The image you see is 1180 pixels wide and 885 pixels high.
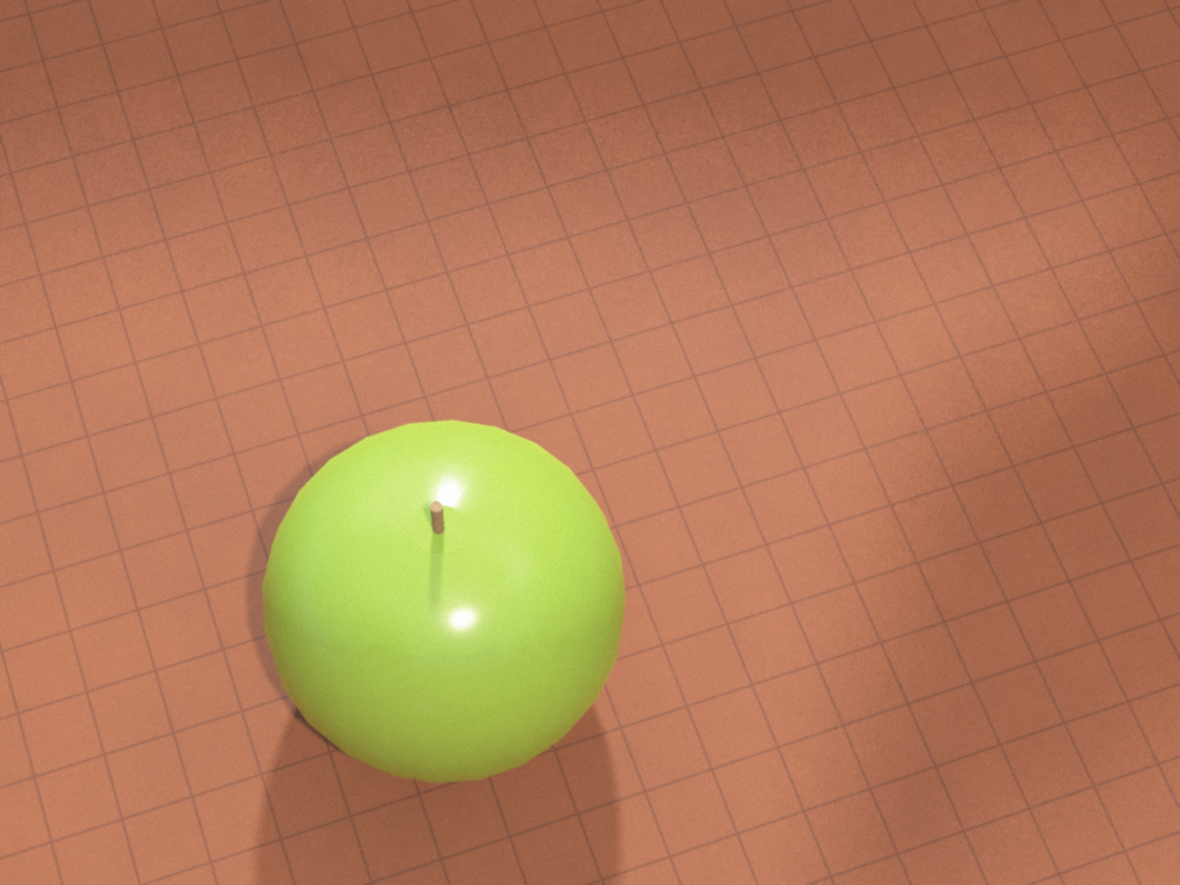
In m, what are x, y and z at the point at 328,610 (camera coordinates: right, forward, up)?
(-0.052, 0.475, -0.033)

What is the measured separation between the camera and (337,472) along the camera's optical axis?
1.611 feet

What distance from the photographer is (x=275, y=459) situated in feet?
1.84

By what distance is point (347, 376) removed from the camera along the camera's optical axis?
0.57 meters

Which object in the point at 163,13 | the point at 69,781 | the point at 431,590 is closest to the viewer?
the point at 431,590

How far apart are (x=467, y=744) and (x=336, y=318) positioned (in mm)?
138

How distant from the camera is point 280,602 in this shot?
48.6 cm

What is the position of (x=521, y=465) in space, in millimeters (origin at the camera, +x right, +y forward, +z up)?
(-14, 488, -5)

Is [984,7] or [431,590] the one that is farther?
[984,7]

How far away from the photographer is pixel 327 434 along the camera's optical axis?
0.56 metres

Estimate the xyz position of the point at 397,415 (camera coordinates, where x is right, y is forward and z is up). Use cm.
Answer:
(-4.5, 56.6, 0.6)

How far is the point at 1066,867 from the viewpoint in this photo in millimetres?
517

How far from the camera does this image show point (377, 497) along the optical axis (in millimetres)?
480

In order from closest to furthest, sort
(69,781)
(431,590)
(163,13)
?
(431,590)
(69,781)
(163,13)

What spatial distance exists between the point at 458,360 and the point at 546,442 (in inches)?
1.20

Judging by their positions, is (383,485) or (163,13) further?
(163,13)

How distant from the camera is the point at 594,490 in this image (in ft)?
1.83

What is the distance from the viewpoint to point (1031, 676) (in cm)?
53.8

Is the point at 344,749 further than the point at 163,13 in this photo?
No

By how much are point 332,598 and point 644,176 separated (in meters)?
0.17

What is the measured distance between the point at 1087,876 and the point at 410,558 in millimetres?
165

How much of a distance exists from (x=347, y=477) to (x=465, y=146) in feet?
0.47

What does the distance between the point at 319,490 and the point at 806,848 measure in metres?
0.13
